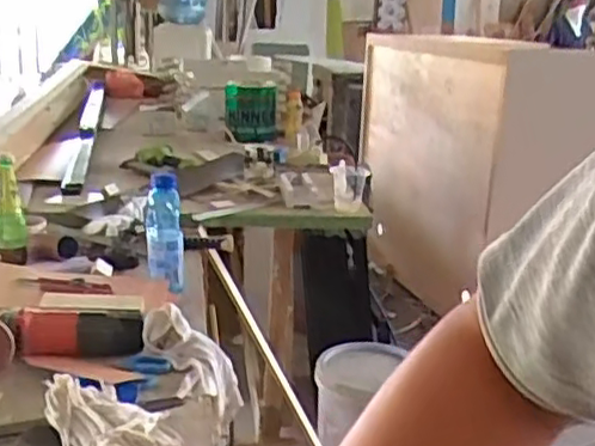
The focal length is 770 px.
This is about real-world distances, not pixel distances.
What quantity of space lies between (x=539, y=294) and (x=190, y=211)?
1.382 metres

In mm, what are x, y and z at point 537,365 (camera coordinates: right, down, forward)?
(109, 65, 349)

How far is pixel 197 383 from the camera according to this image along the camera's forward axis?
3.335 ft

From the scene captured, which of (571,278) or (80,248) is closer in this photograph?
(571,278)

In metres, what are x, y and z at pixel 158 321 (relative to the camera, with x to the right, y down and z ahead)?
(-0.197, 0.138, 1.077)

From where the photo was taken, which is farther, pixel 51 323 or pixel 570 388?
pixel 51 323

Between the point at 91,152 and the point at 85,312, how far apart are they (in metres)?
1.340

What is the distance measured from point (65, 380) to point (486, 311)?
2.087 ft

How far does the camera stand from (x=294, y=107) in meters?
2.741

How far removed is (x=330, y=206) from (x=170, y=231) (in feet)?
2.071

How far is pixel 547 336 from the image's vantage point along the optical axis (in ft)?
1.120

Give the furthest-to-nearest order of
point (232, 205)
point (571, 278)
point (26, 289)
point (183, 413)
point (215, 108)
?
point (215, 108), point (232, 205), point (26, 289), point (183, 413), point (571, 278)

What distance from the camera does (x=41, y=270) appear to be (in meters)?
1.279

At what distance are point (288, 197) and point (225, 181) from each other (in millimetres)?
175

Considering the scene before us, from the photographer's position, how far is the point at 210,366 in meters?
1.113

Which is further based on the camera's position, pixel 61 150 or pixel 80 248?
pixel 61 150

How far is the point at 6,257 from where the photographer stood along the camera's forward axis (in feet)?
4.396

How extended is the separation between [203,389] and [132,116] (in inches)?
71.88

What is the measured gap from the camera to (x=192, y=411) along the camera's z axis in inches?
37.82

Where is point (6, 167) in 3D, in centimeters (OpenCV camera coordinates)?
(-51.5, -9.7, 135.1)

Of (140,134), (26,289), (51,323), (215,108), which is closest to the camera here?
(51,323)

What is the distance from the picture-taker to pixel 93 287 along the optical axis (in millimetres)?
1196

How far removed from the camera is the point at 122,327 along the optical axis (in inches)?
43.22
